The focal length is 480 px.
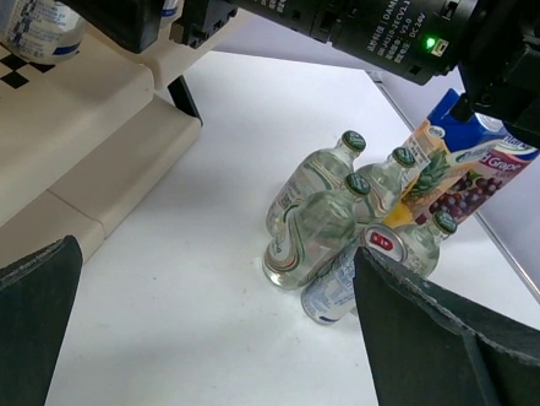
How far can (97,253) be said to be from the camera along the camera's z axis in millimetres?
487

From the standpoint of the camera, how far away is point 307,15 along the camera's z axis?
0.208m

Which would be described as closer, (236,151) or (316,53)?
(236,151)

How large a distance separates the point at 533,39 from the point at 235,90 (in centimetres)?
62.0

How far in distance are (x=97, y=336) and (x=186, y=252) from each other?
14.1 centimetres

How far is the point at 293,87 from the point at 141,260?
481mm

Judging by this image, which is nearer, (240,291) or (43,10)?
(43,10)

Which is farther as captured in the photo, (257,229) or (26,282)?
(257,229)

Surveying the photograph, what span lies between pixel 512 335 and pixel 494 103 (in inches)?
5.84

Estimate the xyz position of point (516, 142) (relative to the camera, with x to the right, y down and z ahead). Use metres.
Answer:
(0.319, -0.078, 0.645)

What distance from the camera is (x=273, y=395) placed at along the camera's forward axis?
1.575ft

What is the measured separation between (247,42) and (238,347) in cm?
56.6

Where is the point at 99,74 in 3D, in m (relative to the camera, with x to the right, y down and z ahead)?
(-0.115, -0.086, 0.313)

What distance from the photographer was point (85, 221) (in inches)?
18.73

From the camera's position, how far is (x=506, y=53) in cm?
19.7

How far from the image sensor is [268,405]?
472mm

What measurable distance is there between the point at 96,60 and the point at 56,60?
2.9 cm

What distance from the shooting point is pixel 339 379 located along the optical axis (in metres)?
0.529

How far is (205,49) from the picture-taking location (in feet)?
1.366

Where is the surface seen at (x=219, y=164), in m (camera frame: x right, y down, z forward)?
(-0.069, -0.052, 0.652)

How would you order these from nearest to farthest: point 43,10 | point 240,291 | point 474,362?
point 474,362 → point 43,10 → point 240,291

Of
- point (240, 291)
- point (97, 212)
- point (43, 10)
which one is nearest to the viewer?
point (43, 10)

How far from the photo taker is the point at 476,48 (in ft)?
0.664
